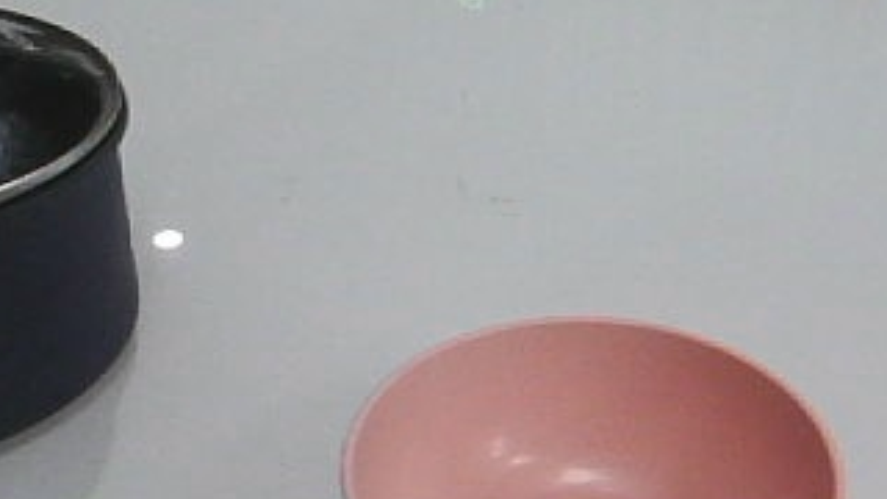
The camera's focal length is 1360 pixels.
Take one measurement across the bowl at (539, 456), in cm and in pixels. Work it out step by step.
Actual size ~ 13.0 cm
Edge pixels: (341, 482), (840, 495)
Size in pixels = sqrt((840 - 341)**2 + (495 - 482)**2) = 499 px
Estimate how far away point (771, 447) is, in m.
0.399
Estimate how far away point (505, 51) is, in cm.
73.2
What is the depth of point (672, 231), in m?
0.584
